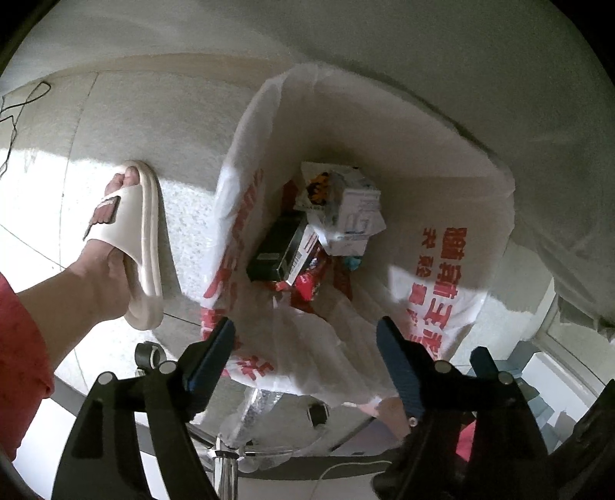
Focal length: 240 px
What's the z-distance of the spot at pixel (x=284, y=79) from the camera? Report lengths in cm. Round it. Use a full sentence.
The depth of the spot at pixel (x=284, y=79) is 10 centimetres.
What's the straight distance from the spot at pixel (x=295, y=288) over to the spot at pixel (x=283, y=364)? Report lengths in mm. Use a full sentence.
The vector from the spot at pixel (x=295, y=288) to the spot at pixel (x=283, y=364) has a length of 106 millimetres.
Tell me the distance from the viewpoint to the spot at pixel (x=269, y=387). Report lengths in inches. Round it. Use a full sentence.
Relative to the camera, the spot at pixel (x=269, y=387) sits at a depth of 6 inches.
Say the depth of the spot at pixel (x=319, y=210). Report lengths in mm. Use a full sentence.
From the lens, the spot at pixel (x=319, y=210) is about 301 millimetres away.
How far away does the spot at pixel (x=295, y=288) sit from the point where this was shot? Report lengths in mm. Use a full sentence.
In this image, the depth of the spot at pixel (x=295, y=288) is roughly 269 millimetres.
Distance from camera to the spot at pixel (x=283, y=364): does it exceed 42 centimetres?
no
